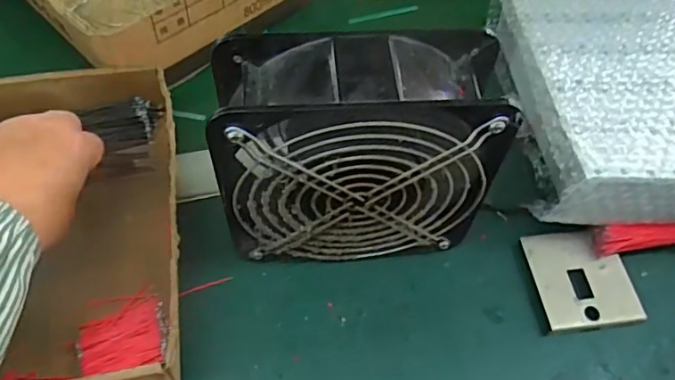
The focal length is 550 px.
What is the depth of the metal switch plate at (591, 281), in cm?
36.0
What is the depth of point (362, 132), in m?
0.29
